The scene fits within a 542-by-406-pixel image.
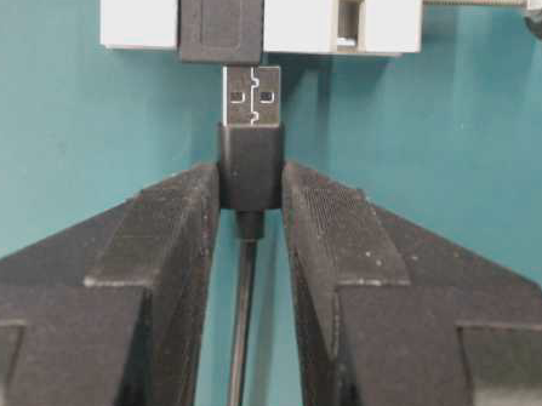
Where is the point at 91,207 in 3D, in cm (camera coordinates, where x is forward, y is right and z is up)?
(18.9, -4.3, -0.1)

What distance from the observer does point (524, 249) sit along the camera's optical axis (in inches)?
8.26

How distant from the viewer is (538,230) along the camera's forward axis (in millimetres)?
210

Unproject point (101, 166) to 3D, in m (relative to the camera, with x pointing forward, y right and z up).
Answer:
(0.188, -0.041, 0.009)

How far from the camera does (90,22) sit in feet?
0.60

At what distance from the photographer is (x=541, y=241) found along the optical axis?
0.21 metres

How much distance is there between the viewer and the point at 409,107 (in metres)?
0.20

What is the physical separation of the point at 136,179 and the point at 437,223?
0.08 m

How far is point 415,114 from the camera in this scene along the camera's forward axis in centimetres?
19.7

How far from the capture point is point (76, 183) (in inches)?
7.39

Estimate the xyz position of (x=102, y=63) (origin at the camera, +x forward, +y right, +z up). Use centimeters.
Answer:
(18.4, -4.0, 3.3)

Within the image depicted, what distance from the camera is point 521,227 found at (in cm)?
20.9

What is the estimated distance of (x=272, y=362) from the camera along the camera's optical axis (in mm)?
203
